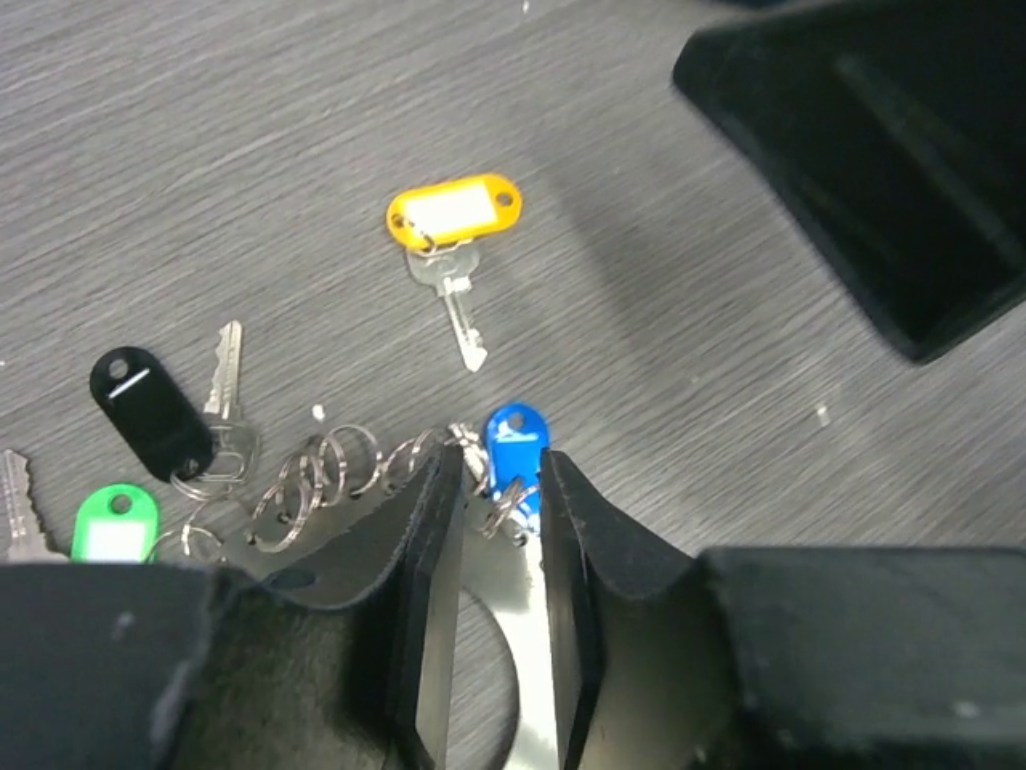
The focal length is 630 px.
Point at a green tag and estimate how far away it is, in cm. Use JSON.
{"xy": [119, 517], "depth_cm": 18.9}
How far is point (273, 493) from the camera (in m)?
0.200
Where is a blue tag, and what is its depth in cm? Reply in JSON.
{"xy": [518, 429], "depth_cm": 21.5}
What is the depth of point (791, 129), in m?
0.119
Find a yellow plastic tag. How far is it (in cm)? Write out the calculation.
Location: (460, 209)
Edges: (389, 226), (520, 197)
Size in the image = sqrt((520 - 389)^2 + (226 - 197)^2) = 134 px
Physical size ≈ 4.8 cm
Depth = focal length * physical size / size in the image = 630 * 4.8 / 134 = 22.6 cm
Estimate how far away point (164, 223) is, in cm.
20.5
